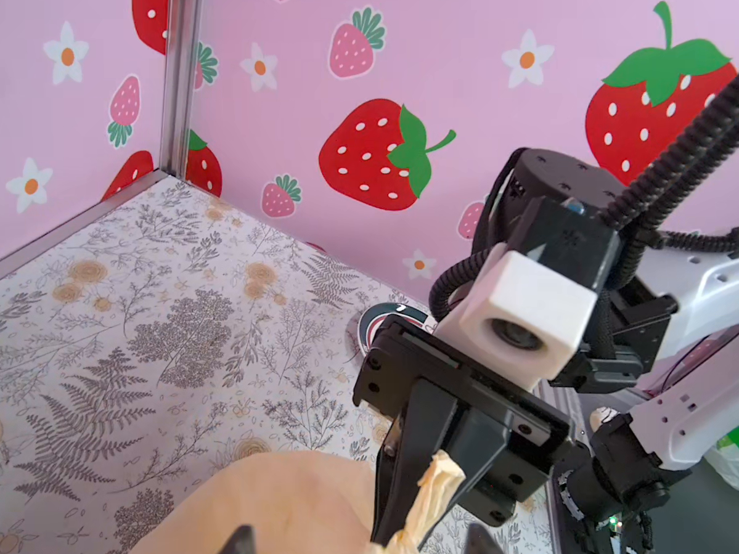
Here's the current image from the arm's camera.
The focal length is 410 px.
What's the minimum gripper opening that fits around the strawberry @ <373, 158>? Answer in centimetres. 17.0
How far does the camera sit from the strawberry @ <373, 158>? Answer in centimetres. 67.9
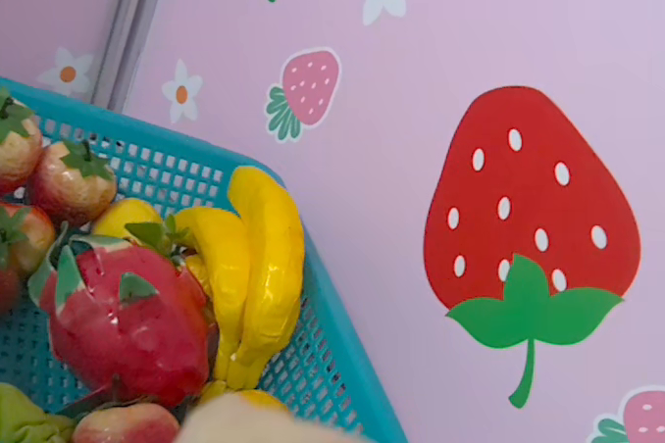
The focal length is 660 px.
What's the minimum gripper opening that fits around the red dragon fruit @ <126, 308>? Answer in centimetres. 11.5
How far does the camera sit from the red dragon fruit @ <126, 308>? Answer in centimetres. 37.9
